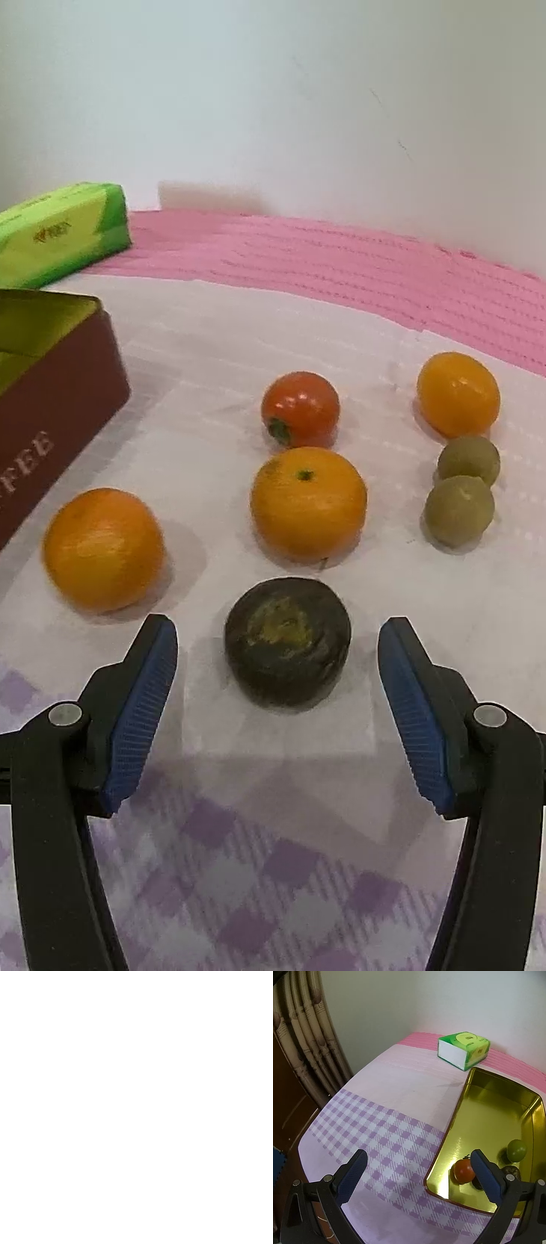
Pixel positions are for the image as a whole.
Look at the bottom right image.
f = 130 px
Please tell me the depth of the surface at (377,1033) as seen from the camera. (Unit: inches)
23.8
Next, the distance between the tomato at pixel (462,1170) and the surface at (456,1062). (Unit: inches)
10.1
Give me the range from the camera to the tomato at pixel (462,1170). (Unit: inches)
5.3
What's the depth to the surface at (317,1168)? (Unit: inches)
7.0
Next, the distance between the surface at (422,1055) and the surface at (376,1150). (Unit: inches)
11.2
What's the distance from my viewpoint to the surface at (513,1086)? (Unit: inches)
7.8
